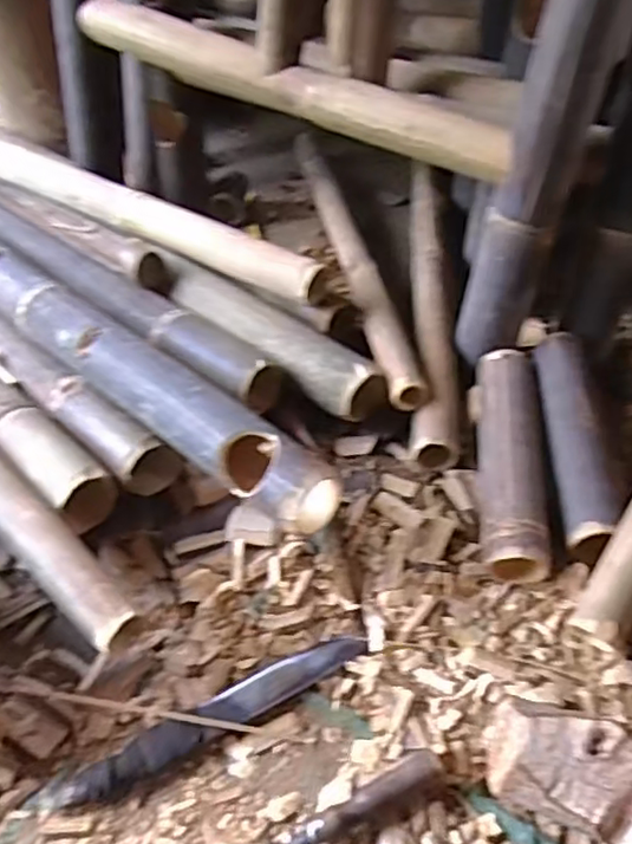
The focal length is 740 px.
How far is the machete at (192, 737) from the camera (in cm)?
61.6
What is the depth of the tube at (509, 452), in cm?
75.0
